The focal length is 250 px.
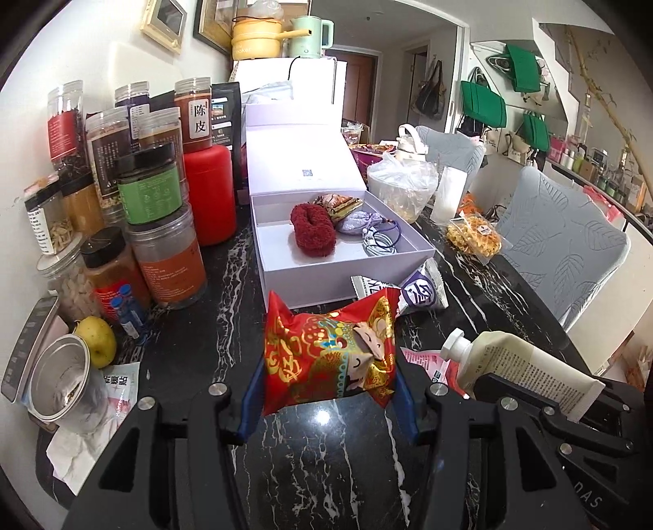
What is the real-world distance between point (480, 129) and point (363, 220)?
1986 mm

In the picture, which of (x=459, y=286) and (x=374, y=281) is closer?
(x=374, y=281)

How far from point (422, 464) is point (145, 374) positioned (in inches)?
10.80

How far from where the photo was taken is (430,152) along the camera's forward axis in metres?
0.851

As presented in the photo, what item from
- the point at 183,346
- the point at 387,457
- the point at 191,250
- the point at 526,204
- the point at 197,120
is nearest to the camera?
the point at 387,457

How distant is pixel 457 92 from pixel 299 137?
187.3 centimetres

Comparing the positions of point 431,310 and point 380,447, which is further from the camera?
point 431,310

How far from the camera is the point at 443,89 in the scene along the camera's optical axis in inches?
62.25

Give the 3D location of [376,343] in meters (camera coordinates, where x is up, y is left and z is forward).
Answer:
(-0.026, -0.020, 0.094)

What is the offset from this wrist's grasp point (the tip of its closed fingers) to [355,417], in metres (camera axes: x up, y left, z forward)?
(-0.088, -0.027, 0.061)

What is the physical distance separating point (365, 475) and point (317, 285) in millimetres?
199

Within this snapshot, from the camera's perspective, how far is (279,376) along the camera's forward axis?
0.287 ft

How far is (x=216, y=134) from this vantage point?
38.1 cm

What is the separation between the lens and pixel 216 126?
374 millimetres

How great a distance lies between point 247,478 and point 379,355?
6.17 inches

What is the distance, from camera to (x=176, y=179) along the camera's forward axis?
8.55 inches

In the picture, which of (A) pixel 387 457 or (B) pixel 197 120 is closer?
(A) pixel 387 457

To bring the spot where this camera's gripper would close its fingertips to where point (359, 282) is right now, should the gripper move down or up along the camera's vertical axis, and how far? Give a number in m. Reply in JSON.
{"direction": "up", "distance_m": 0.028}

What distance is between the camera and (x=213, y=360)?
8.77 inches

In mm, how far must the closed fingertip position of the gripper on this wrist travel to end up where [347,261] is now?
152

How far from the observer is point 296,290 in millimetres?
274

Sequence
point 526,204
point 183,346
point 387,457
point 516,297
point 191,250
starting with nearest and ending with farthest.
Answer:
point 387,457
point 183,346
point 191,250
point 516,297
point 526,204

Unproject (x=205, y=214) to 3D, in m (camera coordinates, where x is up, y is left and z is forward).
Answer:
(0.093, 0.180, 0.342)

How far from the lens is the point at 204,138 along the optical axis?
0.299 m

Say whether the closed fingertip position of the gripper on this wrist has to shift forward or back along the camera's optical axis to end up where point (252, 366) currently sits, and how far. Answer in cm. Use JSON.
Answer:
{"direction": "back", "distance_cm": 4.1}

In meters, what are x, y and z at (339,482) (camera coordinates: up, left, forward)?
(-0.159, -0.011, 0.144)

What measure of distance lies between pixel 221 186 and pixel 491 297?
44.7cm
